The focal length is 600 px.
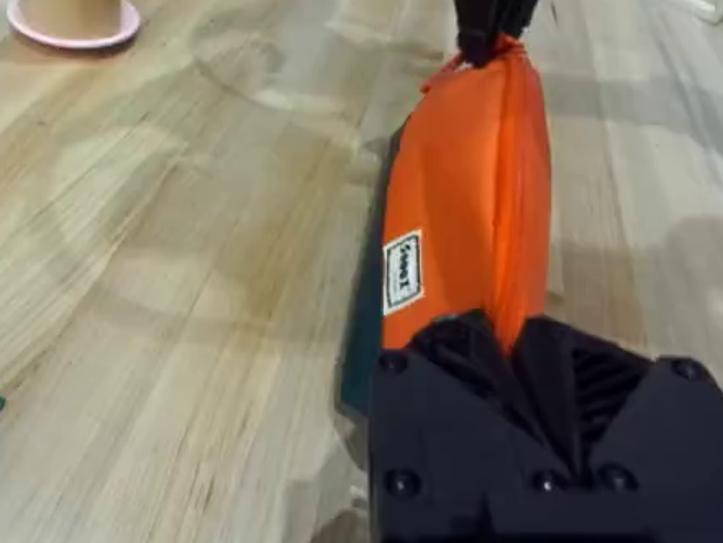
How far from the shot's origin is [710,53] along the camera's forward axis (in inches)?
24.81

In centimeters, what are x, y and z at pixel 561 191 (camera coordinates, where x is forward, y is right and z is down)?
(39.6, 13.2, -5.3)

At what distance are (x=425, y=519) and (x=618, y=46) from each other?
60.5 cm

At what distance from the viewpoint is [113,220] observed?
0.295 metres

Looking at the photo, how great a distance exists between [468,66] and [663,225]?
0.601ft

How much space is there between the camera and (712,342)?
0.332 meters

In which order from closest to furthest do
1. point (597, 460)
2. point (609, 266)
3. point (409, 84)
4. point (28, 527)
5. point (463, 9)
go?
point (597, 460) → point (28, 527) → point (463, 9) → point (609, 266) → point (409, 84)

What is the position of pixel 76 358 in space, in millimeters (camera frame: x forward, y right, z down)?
(241, -116, 35)

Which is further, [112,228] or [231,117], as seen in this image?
[231,117]

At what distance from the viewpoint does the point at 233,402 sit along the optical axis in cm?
24.3

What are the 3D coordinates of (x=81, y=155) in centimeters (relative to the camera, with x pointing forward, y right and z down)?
(32.0, -15.1, -6.2)

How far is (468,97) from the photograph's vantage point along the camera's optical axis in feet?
0.920

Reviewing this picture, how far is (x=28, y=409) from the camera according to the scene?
0.222m

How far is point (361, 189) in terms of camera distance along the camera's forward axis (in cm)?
35.3

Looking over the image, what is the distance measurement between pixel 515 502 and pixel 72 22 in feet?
1.284

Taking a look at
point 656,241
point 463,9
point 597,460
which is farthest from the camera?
point 656,241

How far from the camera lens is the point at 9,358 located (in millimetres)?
234

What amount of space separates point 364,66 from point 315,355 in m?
0.267

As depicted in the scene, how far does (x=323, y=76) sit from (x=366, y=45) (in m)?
0.069

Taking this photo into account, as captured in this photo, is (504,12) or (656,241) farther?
(656,241)

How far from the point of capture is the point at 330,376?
0.859ft

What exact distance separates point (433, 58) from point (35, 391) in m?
0.385

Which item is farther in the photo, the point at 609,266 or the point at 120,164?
the point at 609,266
